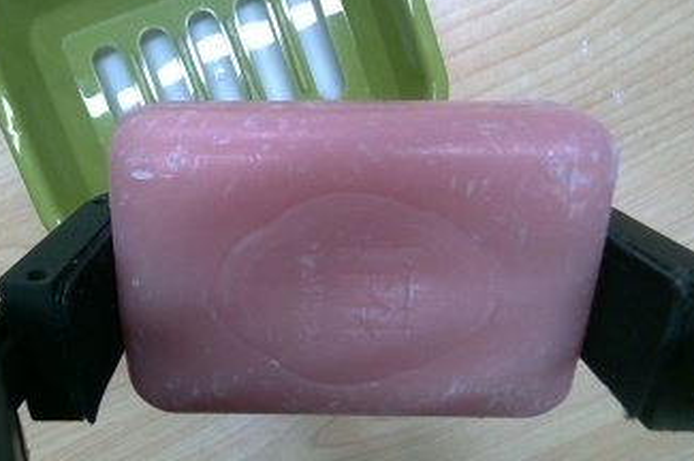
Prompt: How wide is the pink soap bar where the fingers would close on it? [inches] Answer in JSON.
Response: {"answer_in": 1.9}

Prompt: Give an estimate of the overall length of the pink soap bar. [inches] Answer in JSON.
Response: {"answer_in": 2.9}

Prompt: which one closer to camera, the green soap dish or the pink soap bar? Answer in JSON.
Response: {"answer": "pink soap bar"}

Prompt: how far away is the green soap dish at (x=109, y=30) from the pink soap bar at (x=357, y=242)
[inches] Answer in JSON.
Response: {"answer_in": 5.1}

